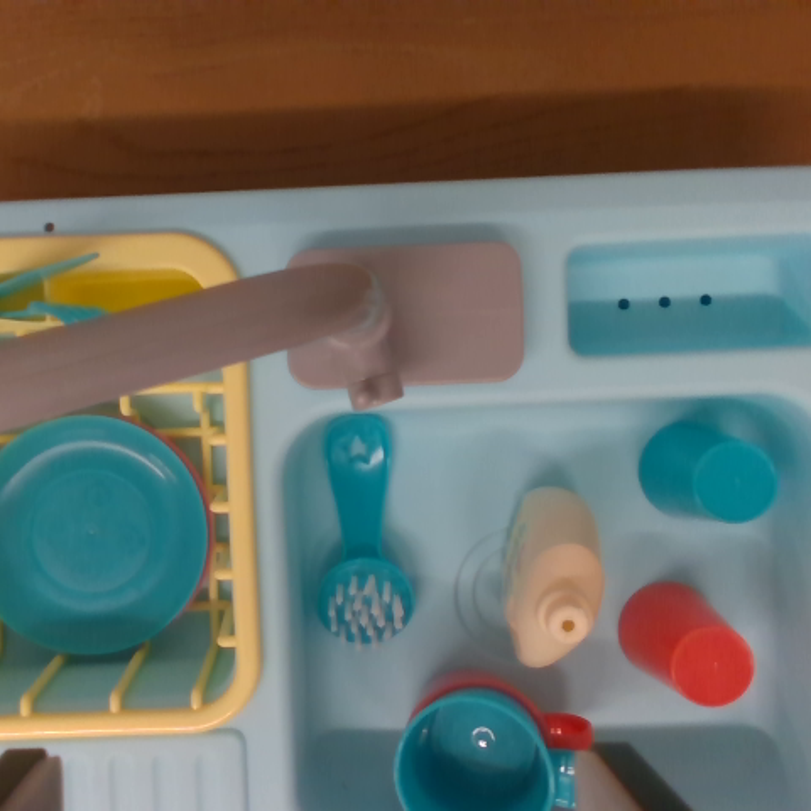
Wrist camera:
What's the range from the camera to the teal dish brush? (Unit: mm) No need to be exact. Just the number. -> 430
Check whether the width of the red cup near <685, 641> is under 20 mm. Return a boolean. -> false
Width across the teal cup near <708, 472>, please. (Unit: mm) No need to be exact. Just the number. -> 33
Which is the more distant of the detergent bottle and the teal plate? -> teal plate
Please compute the straight-line distance between the red cup near <685, 641> and the sink basin near <450, 465>. (Unit: mm) No need to be exact. Just the number. -> 114
Please tell me how long the red cup near <685, 641> is. (Unit: mm) No need to be exact. Just the number. -> 59
